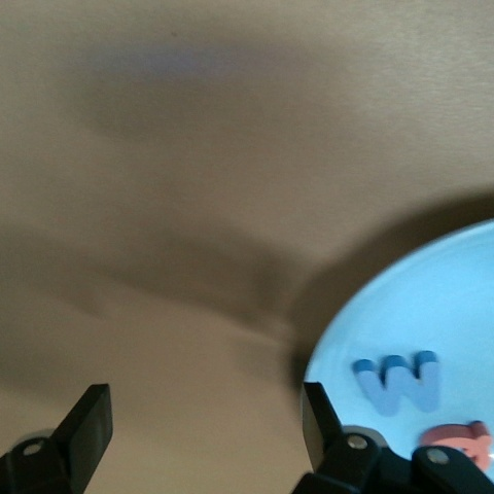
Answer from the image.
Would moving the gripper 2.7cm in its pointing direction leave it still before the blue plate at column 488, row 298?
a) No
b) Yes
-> a
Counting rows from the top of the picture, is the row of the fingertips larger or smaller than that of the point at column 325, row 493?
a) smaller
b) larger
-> a
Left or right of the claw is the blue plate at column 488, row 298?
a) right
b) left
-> a
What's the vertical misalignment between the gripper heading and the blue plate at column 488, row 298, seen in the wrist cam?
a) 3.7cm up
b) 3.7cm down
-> a
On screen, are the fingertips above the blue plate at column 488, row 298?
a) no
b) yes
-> a
